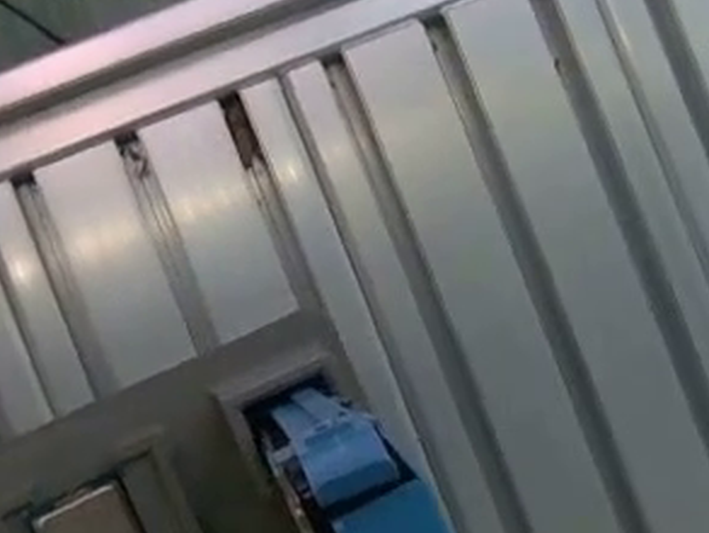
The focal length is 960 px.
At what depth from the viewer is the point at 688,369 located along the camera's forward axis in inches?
14.53

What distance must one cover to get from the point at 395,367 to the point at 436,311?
1.00 inches

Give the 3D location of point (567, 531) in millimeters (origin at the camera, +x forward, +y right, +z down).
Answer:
(358, 76, 96)

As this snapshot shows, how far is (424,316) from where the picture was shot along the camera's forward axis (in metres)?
0.357

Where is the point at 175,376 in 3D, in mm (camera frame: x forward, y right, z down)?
(330, -63, 38)

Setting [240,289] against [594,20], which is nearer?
[240,289]

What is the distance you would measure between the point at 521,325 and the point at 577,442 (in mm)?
47

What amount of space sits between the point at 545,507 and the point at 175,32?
0.218 metres

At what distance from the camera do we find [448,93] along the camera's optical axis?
0.360 meters

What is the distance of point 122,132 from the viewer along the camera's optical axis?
0.343 metres

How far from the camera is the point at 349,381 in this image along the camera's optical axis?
1.123 ft

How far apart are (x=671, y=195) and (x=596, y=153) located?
0.102 ft

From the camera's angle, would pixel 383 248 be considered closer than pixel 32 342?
No

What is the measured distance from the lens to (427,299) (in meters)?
0.358

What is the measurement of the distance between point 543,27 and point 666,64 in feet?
0.154

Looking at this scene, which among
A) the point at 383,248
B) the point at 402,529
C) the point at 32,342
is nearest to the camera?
the point at 402,529

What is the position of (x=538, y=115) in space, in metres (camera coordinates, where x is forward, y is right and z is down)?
(0.365, 0.066, -0.055)

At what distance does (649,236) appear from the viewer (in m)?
0.370

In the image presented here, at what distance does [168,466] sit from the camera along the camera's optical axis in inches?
12.49

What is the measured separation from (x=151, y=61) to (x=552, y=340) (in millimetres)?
179

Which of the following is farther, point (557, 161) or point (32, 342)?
point (557, 161)

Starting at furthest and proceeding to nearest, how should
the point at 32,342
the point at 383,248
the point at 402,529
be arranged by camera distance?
the point at 383,248 → the point at 32,342 → the point at 402,529

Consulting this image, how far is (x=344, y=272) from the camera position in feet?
1.150
